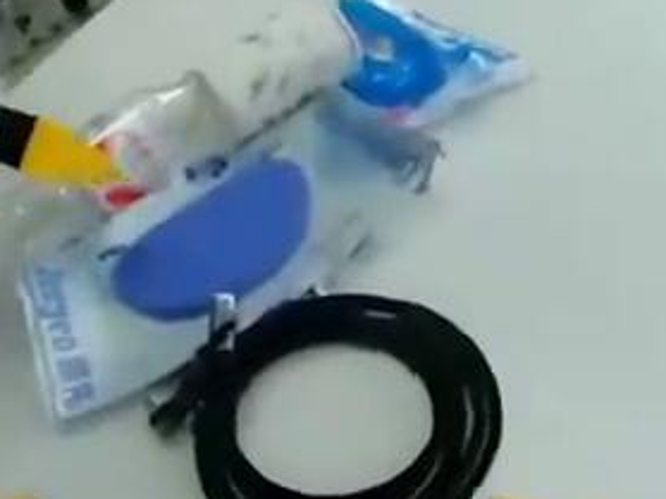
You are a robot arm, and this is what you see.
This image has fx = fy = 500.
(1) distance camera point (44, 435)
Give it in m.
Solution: 0.202
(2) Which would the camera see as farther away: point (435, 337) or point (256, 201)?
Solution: point (256, 201)
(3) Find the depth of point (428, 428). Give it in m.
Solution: 0.167
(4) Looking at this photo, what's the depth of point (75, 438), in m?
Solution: 0.198
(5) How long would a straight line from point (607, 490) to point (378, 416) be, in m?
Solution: 0.088
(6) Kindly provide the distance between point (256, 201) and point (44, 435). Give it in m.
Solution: 0.158
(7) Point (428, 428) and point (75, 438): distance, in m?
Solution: 0.156
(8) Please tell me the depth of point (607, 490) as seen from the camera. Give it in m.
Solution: 0.136
